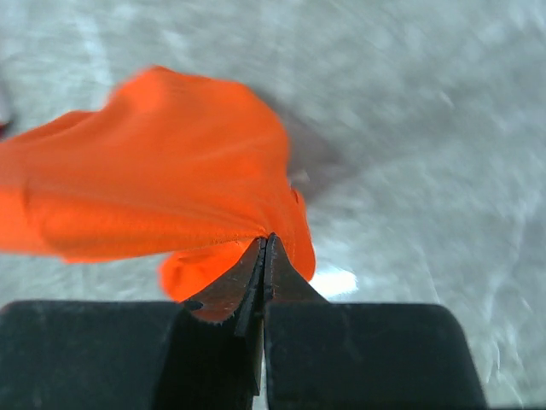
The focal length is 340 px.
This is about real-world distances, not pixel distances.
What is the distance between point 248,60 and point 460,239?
0.28 m

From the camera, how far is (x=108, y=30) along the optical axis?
42.6 cm

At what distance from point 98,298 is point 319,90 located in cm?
40.5

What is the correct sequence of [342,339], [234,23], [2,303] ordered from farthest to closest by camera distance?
1. [2,303]
2. [234,23]
3. [342,339]

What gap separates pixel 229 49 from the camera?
1.209ft

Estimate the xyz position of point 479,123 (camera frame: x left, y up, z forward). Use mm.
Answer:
(-174, 70, 290)

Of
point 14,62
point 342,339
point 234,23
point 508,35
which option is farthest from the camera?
point 14,62

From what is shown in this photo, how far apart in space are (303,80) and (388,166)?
122 millimetres

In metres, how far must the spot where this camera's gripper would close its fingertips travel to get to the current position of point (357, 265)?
0.21

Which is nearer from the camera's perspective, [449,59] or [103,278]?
[449,59]

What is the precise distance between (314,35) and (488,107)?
0.575 feet

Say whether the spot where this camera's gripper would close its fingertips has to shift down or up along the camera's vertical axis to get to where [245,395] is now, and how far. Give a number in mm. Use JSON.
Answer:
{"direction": "down", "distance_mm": 25}

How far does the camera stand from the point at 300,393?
2.9cm

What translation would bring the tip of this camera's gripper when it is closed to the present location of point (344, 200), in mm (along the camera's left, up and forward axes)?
(-69, 22, 187)

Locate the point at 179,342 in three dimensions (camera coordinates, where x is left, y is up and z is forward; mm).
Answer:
(11, -15, 36)

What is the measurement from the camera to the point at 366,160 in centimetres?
32.6

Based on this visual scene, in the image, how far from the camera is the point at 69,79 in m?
0.46

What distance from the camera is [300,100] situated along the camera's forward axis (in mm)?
344

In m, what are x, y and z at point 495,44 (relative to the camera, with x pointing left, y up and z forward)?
(-0.183, 0.135, 0.282)

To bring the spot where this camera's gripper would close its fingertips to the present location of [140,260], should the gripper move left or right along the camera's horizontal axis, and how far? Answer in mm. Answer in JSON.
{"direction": "left", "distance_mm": 176}

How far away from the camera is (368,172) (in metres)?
0.33

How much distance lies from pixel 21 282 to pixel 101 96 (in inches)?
12.85

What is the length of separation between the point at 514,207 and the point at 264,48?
0.933 ft

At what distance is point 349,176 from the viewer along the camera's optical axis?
1.092ft

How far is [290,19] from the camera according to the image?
1.122 ft

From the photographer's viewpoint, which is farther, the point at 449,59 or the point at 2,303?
the point at 2,303

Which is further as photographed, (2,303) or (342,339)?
(2,303)
